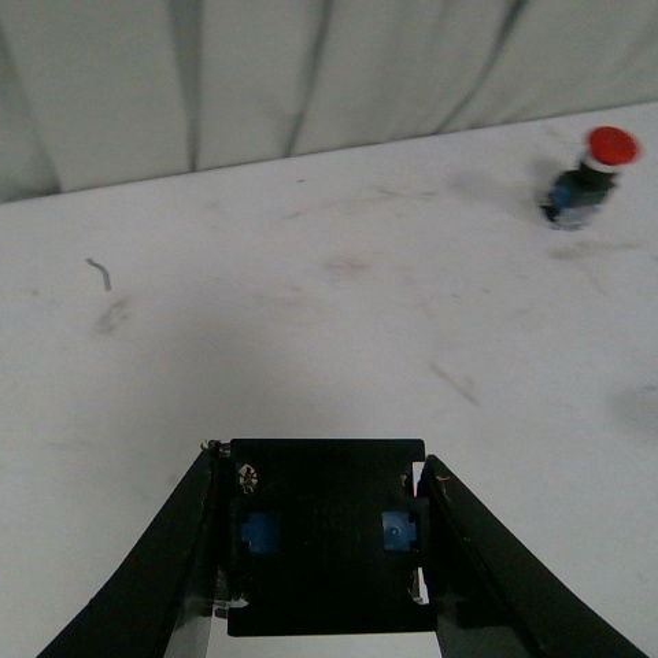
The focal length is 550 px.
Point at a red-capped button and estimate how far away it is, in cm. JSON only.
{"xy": [614, 147], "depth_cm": 38.3}
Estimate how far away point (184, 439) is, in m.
0.335
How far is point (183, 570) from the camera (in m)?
0.068
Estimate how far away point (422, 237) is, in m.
0.428
